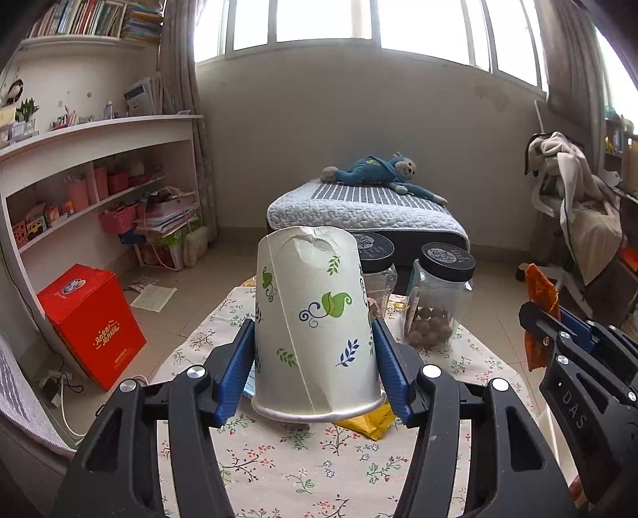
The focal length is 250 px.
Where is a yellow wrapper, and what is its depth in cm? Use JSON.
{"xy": [373, 423], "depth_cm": 25.5}
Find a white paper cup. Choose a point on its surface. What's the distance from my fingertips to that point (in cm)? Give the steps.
Where the fingertips would meet: at (313, 328), depth ≈ 13.1 cm
White paper cup: at (315, 360), depth ≈ 8.2 cm
Forward = object depth - fingertip depth = 8.2 - 13.1 = -4.9 cm
Right of the fingertips ≈ 0.1 cm
Down from the fingertips ≈ -0.1 cm
Total distance = √(forward² + right² + down²) = √((-4.9)² + 0.1² + (-0.1)²) = 4.9 cm
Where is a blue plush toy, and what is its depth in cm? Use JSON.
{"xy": [393, 173], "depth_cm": 84.6}
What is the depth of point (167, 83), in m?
0.830
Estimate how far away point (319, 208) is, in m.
0.653
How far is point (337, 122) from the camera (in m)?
1.011
